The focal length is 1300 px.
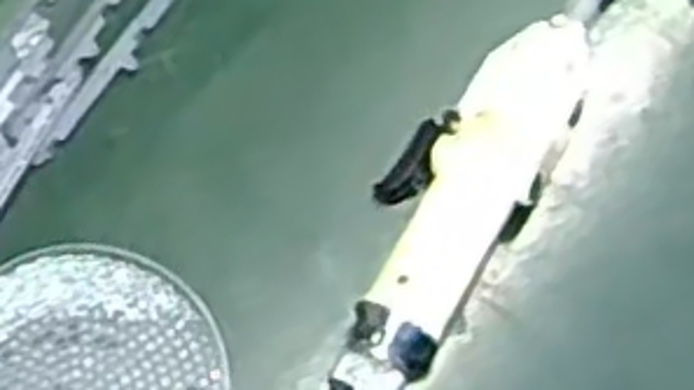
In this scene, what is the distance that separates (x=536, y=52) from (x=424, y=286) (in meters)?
0.111

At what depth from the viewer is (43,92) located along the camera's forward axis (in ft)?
1.755

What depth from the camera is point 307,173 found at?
537 mm

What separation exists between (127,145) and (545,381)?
0.193m

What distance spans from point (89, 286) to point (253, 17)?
141 millimetres

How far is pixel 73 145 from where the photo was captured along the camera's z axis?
0.531m

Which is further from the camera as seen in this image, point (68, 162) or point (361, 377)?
point (68, 162)

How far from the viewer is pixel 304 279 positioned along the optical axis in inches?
20.37

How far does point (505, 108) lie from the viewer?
0.521 metres

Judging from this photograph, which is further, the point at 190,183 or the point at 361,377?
the point at 190,183

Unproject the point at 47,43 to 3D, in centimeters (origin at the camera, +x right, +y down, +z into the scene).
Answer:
(-12.5, -6.3, 54.3)

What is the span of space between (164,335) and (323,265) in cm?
7.0

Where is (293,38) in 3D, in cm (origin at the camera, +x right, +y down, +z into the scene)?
(-2.3, -6.7, 56.3)

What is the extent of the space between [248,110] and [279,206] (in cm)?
4.5

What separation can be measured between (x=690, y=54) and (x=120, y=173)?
24.3cm

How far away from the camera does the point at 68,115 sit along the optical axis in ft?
1.755

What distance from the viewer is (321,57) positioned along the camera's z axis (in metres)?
0.559

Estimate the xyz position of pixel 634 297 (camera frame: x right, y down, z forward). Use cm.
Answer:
(11.4, 4.1, 52.0)

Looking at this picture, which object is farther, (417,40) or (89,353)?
(417,40)

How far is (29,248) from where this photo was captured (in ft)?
1.688

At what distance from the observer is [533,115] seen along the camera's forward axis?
51.9 cm
